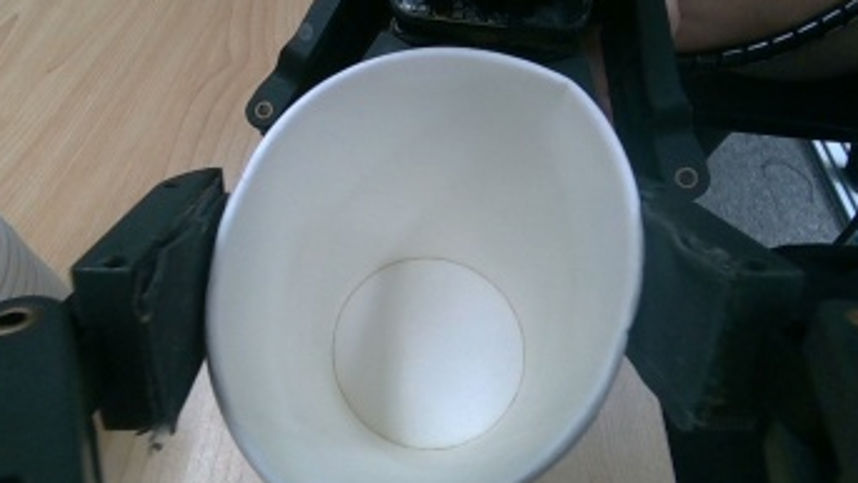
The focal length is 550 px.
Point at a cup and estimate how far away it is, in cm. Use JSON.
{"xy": [426, 289], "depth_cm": 12.7}
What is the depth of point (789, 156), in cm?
111.8
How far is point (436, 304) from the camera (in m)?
0.125
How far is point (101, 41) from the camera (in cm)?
34.7
